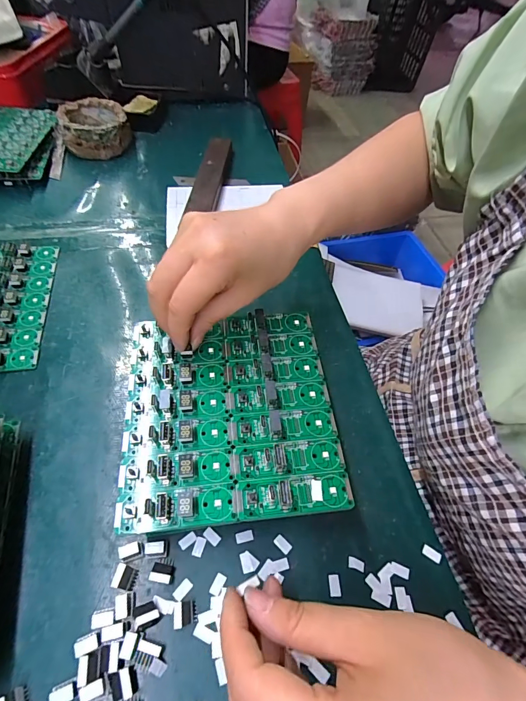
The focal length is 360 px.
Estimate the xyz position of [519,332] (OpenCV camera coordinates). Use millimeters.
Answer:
(132, -9, 186)

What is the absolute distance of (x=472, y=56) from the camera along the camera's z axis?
0.797ft

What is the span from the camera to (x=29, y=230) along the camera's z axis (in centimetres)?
39.1

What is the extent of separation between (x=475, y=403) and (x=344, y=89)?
9.101 feet

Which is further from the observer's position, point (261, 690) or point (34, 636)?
point (34, 636)

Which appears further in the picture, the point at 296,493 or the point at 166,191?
the point at 166,191

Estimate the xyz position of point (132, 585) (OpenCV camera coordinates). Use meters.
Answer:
(-0.078, 0.142, 0.218)

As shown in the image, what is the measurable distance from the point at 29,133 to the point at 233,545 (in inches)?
20.66

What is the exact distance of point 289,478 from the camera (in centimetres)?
22.2

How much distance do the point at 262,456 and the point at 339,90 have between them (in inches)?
108.60

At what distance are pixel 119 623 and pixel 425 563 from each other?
0.619 feet

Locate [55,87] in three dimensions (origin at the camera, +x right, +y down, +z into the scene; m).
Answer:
(-0.276, -0.351, 0.483)

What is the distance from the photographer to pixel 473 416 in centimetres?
18.0

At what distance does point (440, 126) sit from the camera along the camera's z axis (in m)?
0.261

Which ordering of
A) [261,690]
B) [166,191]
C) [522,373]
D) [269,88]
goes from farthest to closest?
[269,88] > [166,191] > [522,373] > [261,690]

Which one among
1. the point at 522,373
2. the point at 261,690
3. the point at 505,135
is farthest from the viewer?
the point at 505,135

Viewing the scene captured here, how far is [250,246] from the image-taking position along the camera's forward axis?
0.222 meters

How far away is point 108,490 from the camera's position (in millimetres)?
250

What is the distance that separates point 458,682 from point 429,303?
981mm

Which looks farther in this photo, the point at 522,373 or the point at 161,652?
the point at 161,652

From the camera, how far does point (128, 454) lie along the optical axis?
0.739ft

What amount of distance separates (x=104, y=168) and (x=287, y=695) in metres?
0.535

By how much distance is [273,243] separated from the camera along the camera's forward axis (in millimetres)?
236
